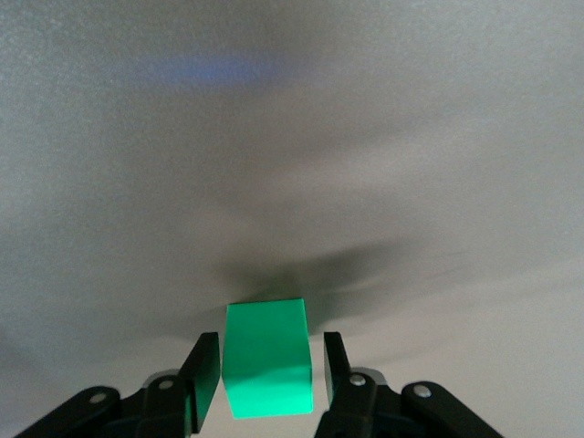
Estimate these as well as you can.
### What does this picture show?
A green block sits between the two black fingers of a gripper, over a plain greyish surface with soft shadows.

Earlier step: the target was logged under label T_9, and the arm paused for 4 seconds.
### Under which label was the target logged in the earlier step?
T_9

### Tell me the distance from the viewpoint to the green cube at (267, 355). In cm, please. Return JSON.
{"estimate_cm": 14.1}

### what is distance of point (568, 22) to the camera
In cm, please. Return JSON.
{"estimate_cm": 10.3}

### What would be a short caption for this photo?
Green block between black gripper fingers

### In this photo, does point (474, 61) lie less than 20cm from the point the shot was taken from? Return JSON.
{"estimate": true}

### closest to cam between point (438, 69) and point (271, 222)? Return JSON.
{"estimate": "point (438, 69)"}

